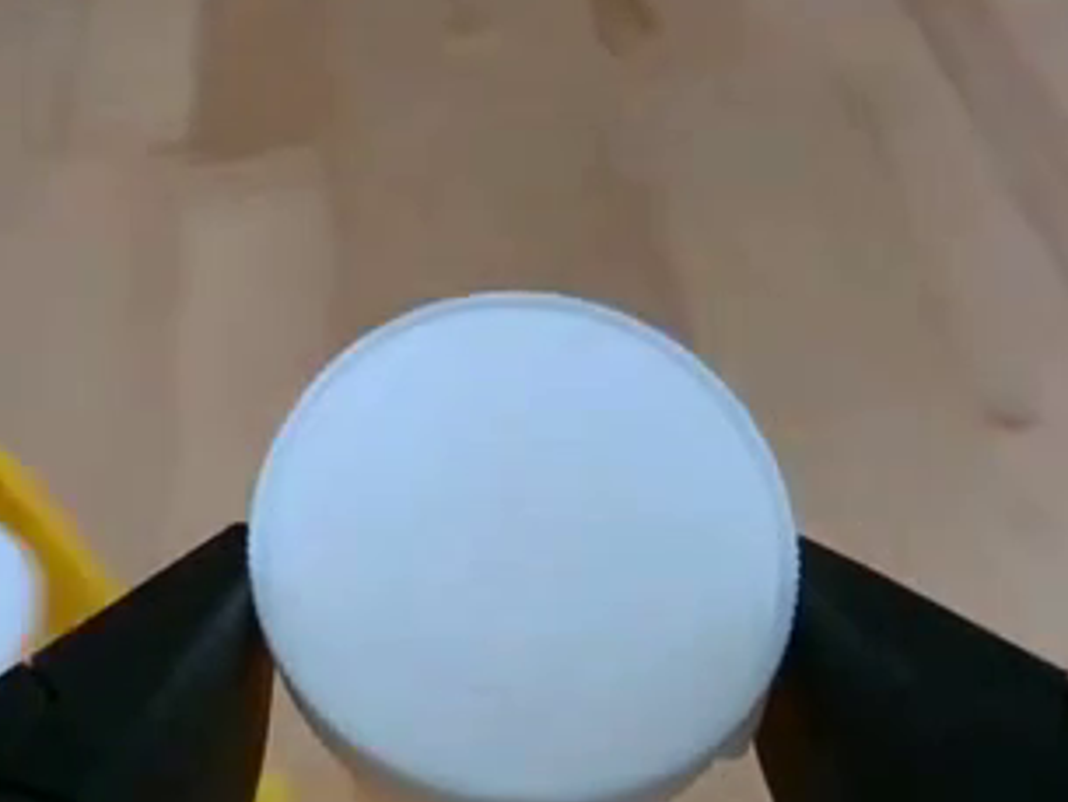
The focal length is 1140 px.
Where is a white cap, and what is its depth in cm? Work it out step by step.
Pixel: (523, 544)
Endpoints: (270, 451), (775, 661)
Apparent size = sqrt((775 - 270)**2 + (661 - 451)**2) = 547 px
Actual size ~ 4.2 cm
Depth = focal length * actual size / apparent size = 1140 * 4.2 / 547 = 8.8 cm
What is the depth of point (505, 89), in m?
0.369
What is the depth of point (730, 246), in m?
0.312
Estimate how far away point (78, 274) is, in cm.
35.5
